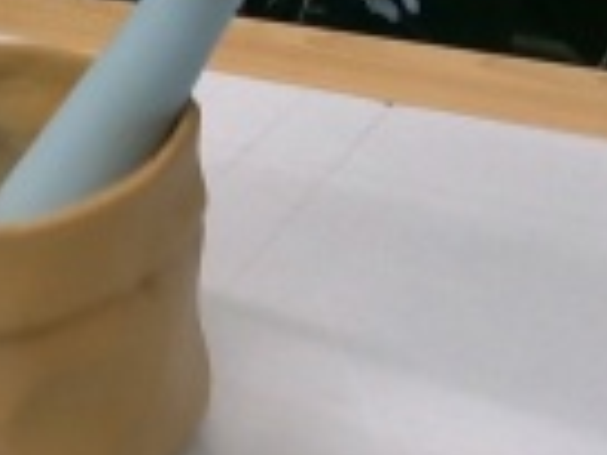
The distance from the camera to the spot at pixel <582, 381> is 22.3 centimeters.
The distance from the camera to the spot at pixel <408, 60> is 41.3 centimeters.
The distance from the camera to the spot at pixel <247, 417> is 20.9 centimeters.
The distance from the camera to the spot at pixel <296, 323> is 23.7 centimeters.
The distance from the camera to the spot at pixel <332, 229> is 27.3 centimeters.
The distance from the camera to the spot at pixel <314, 390> is 21.7 centimeters.
The image puts the spot at pixel <479, 318> at a depth of 24.0 centimeters.
The real-world distance between the spot at pixel <247, 417> and the spot at pixel <408, 60> is approximately 23.6 centimeters.
